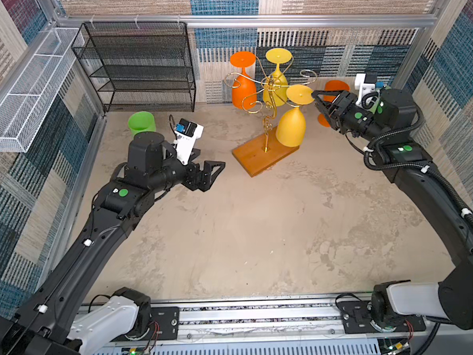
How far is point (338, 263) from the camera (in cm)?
84.2
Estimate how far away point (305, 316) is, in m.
0.769
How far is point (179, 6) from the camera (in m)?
0.952
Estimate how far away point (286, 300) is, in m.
0.801
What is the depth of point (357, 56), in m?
1.127
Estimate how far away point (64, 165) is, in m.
1.003
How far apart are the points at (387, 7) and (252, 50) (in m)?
0.459
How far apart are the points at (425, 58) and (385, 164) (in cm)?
68.5
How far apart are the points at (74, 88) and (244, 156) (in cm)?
65.6
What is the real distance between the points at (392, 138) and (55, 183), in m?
0.953
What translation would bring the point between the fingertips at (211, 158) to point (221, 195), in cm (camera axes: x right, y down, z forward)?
1.3, 14.0, 24.2
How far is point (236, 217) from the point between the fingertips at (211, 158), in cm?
28.9
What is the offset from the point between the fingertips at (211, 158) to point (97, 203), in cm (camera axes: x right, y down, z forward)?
-17.4, 5.7, -23.1
